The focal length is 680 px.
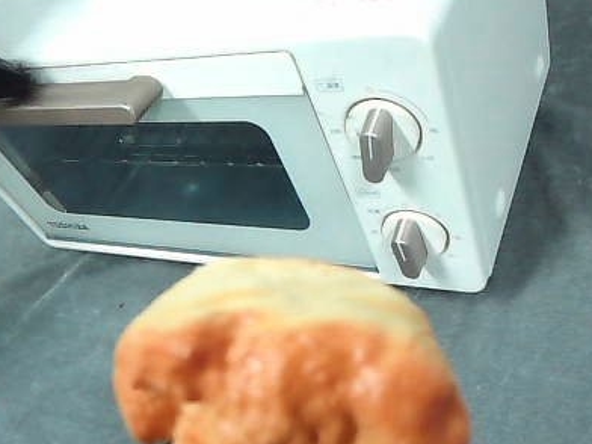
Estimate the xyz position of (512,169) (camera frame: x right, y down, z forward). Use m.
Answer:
(0.130, -0.031, 0.417)

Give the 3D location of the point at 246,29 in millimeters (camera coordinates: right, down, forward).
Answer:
(-22, -87, 318)

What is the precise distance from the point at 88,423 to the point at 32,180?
0.184 metres

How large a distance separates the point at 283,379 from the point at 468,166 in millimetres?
271

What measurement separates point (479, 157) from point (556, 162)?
6.02 inches

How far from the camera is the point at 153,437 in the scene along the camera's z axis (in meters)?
0.086

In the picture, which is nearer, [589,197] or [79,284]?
[589,197]

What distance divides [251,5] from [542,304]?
23.6 cm

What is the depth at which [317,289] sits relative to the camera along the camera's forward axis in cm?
9.4

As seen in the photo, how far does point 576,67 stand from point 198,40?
0.327 m

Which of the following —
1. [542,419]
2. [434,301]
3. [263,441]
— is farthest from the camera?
[434,301]

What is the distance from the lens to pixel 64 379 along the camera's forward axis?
0.490 meters

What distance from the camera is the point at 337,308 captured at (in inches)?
3.43

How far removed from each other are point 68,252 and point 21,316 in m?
0.068

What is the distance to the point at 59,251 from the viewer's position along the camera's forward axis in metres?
0.593

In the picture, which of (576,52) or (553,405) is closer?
(553,405)

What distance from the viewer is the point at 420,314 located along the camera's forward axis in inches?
3.72

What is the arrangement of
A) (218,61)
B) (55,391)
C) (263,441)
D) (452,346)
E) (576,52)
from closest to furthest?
1. (263,441)
2. (218,61)
3. (452,346)
4. (55,391)
5. (576,52)

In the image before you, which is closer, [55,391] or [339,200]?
[339,200]

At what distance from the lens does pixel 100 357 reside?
493 mm

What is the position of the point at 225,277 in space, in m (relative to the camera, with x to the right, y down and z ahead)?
(-0.010, 0.008, 0.096)

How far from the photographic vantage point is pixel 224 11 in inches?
13.27

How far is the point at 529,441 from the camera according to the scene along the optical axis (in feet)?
1.154
